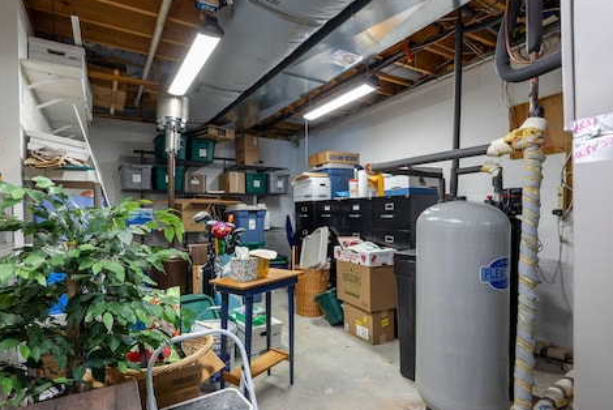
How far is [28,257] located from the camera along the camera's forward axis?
0.84m

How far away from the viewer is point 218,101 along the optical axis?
3402mm

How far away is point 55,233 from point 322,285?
3238 mm

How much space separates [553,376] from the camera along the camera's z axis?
255 cm

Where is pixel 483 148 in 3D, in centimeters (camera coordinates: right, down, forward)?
(90, -29, 176)

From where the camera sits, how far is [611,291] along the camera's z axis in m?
0.88

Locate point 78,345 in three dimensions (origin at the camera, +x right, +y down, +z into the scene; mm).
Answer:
(-850, 523, 1010)

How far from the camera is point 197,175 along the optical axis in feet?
15.4

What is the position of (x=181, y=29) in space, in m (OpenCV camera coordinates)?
(-1.23, -1.69, 2.90)

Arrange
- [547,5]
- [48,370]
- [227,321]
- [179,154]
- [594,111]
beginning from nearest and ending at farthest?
[594,111], [48,370], [227,321], [547,5], [179,154]

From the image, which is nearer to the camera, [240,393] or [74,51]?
[240,393]

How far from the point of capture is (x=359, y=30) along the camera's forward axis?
2272 mm

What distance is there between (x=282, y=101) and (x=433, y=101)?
1.95 metres

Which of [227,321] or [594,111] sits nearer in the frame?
[594,111]

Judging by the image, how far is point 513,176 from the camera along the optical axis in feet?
11.4

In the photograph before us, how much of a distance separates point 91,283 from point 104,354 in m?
0.27

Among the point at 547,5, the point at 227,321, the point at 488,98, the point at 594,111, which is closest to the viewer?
the point at 594,111

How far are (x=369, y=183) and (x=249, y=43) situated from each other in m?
2.30

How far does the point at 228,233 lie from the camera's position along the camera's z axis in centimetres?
241

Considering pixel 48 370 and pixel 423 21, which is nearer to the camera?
pixel 48 370

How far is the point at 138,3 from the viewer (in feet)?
8.04

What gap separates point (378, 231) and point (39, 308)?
333 centimetres

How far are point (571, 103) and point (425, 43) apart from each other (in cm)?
250
